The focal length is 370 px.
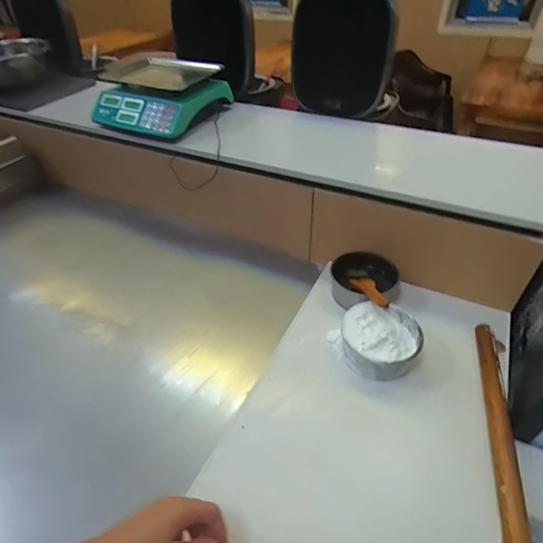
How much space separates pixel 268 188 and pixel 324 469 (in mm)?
609

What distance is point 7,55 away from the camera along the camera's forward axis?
102.0 cm

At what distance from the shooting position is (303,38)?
3.156 ft

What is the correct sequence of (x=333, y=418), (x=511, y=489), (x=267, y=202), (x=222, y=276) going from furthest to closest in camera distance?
1. (x=222, y=276)
2. (x=267, y=202)
3. (x=333, y=418)
4. (x=511, y=489)

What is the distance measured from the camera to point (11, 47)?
95.1cm

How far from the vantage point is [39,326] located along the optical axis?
0.786 metres

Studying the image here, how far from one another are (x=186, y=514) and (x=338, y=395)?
0.311 meters

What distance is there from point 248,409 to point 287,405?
0.207 feet

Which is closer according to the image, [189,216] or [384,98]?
[189,216]

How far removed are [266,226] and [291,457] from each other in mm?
566

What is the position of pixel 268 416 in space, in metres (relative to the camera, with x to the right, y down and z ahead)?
(-0.005, 0.233, 0.596)

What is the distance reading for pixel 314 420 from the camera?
59.5cm

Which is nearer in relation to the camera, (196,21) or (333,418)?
(333,418)

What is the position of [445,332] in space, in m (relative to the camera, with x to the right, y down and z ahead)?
(0.332, 0.116, 0.707)

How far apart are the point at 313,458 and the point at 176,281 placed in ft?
1.970

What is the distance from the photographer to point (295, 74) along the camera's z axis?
3.444 ft

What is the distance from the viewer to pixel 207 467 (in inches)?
21.04

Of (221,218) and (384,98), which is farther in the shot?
(384,98)

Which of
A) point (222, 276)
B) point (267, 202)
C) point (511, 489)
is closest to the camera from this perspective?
point (511, 489)

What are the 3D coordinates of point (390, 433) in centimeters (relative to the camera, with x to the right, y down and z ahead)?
(18.5, 25.1, 57.4)

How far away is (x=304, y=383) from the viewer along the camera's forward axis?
0.632 metres

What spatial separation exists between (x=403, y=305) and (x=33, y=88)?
3.819 feet

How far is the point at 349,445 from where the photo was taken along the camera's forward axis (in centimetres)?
57.0
